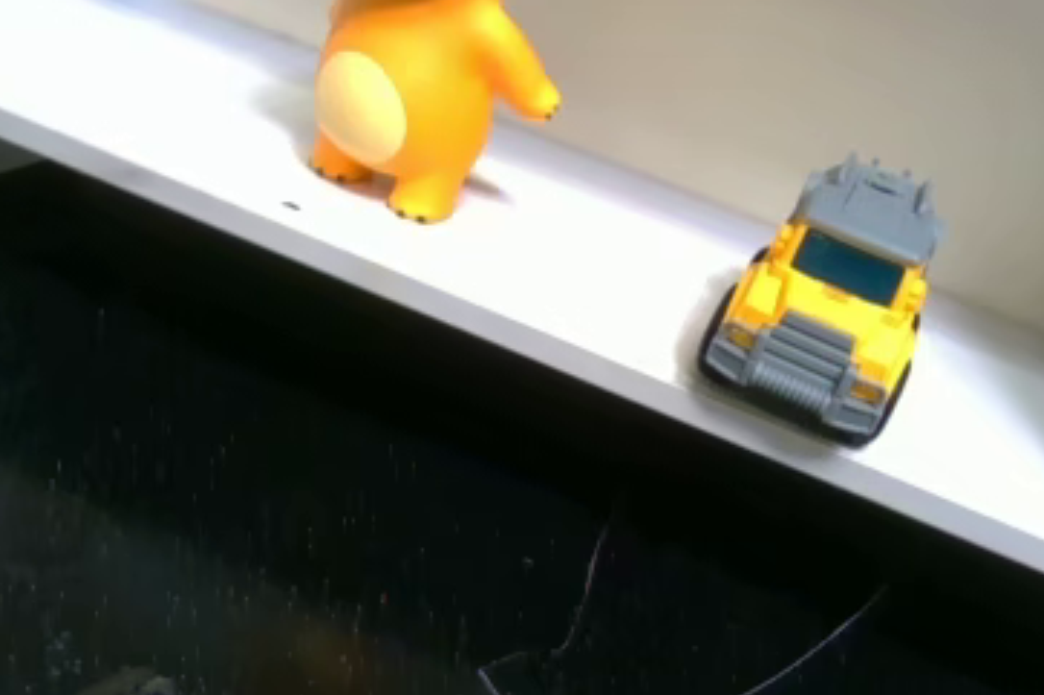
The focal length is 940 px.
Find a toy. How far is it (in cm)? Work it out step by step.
Pixel: (428, 50)
Endpoints: (318, 79), (549, 79)
Size in pixels = 549 - 318 = 231 px
Physical size: about 8.2 cm
Distance from the camera = focal length * physical size / size in pixels = 940 * 8.2 / 231 = 33.4 cm
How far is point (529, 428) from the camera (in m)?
0.437
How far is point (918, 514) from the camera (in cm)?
30.6
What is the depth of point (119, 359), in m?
0.393
